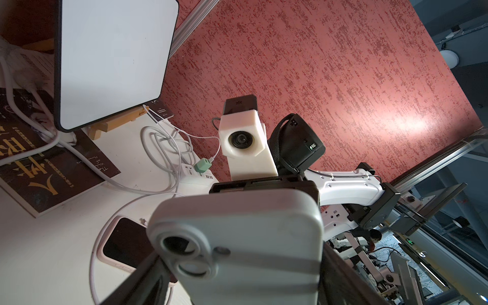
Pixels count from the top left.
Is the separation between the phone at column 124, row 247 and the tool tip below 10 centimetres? no
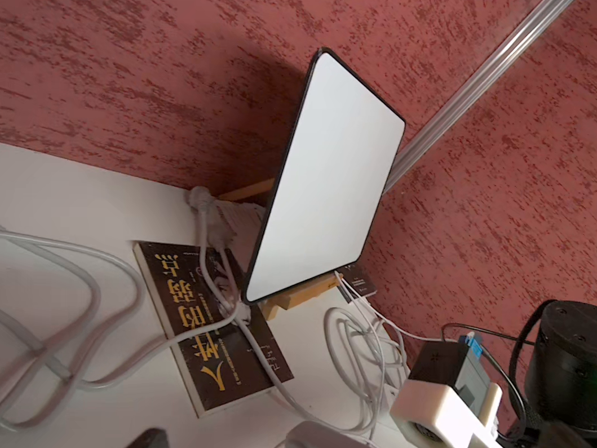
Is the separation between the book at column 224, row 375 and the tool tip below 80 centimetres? yes
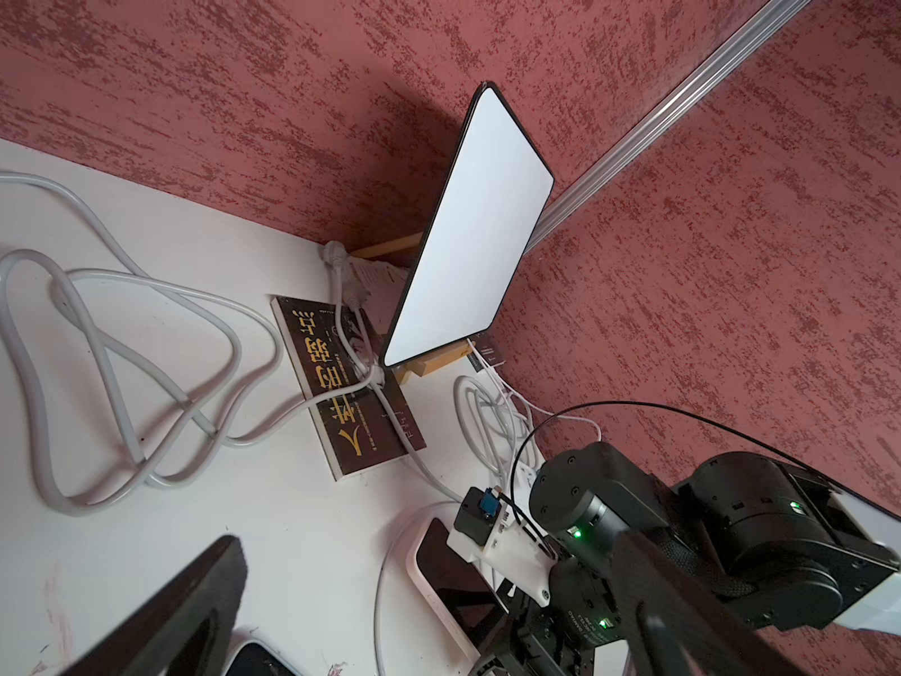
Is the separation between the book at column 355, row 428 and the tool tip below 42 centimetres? yes
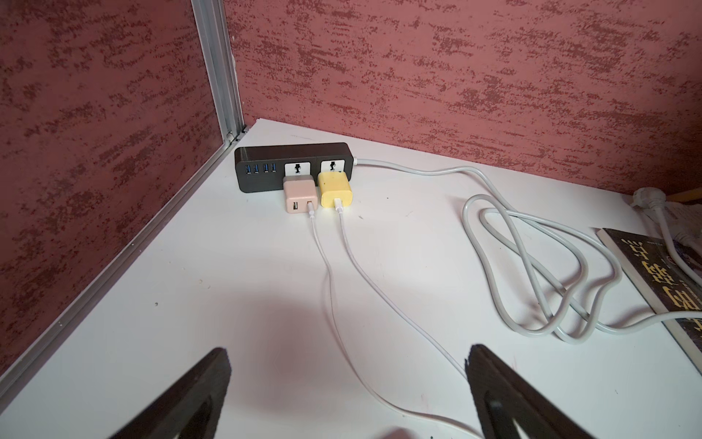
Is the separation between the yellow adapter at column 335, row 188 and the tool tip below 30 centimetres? yes
